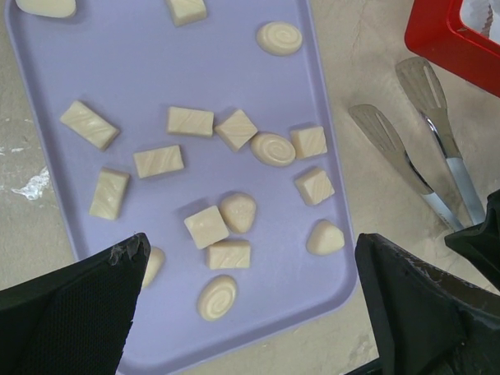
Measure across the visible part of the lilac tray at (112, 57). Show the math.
True size ≈ 22.1 cm
Opposite edges: (55, 188), (333, 134)
Size in pixels = √((333 - 55)² + (188 - 134)²) = 283 px
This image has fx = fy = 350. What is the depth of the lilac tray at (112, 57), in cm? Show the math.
Distance from the camera = focal length × true size / size in pixels = 350 × 22.1 / 283 = 27.3 cm
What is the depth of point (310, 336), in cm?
32.8
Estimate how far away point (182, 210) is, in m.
0.282
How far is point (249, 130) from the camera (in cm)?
28.2
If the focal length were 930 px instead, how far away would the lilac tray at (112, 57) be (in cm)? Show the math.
Distance from the camera = focal length × true size / size in pixels = 930 × 22.1 / 283 = 72.6 cm
